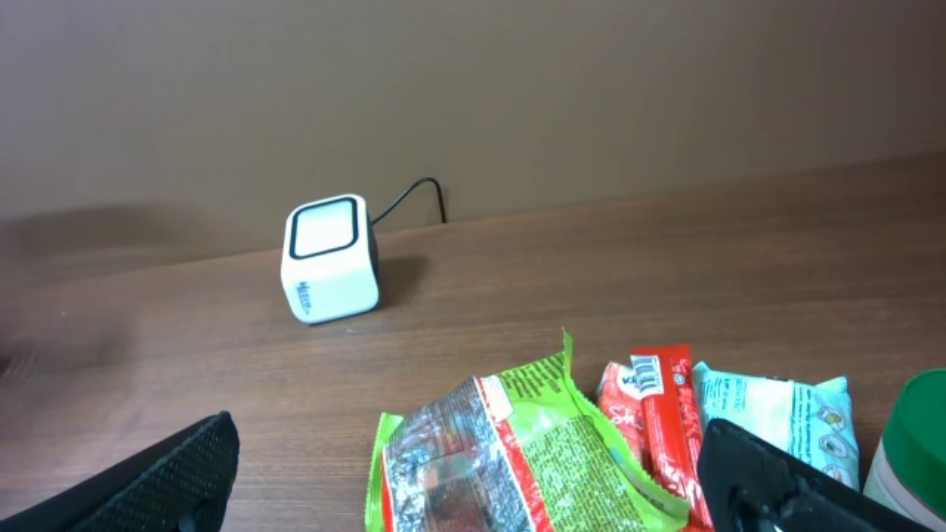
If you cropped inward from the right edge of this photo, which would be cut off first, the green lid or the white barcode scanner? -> The green lid.
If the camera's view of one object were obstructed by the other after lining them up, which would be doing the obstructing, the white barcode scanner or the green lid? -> The green lid.
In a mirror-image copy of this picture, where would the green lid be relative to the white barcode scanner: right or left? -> Left.
